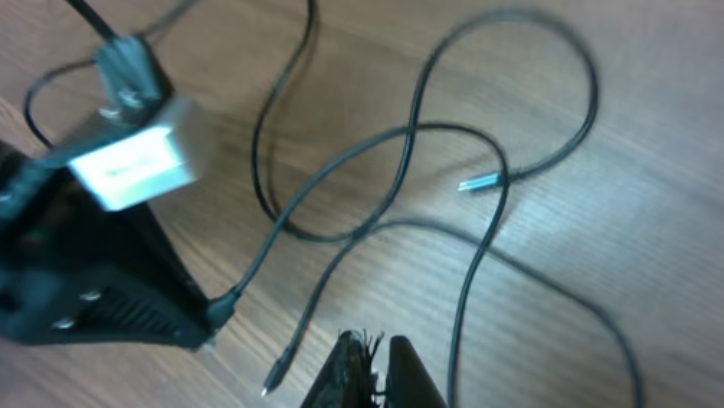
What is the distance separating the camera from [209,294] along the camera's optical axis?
401mm

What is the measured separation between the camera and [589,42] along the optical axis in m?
0.303

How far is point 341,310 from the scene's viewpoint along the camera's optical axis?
354 millimetres

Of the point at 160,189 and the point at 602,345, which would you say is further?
the point at 602,345

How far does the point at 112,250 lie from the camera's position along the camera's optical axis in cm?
20.3

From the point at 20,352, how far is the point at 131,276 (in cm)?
38.0

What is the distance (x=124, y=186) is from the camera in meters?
0.183

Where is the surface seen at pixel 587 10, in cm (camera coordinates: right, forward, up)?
(15.4, 30.5, 13.2)

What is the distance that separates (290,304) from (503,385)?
6.58 inches

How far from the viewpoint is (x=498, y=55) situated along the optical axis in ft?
1.068

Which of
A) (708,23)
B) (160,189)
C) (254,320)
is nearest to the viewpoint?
(160,189)

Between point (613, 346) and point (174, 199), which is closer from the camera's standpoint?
point (613, 346)

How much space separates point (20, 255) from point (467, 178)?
252 millimetres

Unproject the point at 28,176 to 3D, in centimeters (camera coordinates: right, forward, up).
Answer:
(-13.5, 19.4, 1.1)

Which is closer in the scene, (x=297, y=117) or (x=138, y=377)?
(x=297, y=117)

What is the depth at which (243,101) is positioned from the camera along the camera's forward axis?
407 millimetres

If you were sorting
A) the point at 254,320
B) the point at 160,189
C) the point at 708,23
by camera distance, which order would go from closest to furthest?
1. the point at 160,189
2. the point at 708,23
3. the point at 254,320

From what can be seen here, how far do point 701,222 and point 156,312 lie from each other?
308 millimetres

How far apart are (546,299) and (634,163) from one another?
0.103 m

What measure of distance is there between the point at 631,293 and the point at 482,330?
0.095 metres

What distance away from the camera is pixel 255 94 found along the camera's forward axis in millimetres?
403

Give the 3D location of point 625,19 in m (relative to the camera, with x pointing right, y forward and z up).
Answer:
(0.175, 0.295, 0.122)

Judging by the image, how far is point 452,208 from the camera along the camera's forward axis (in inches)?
12.94
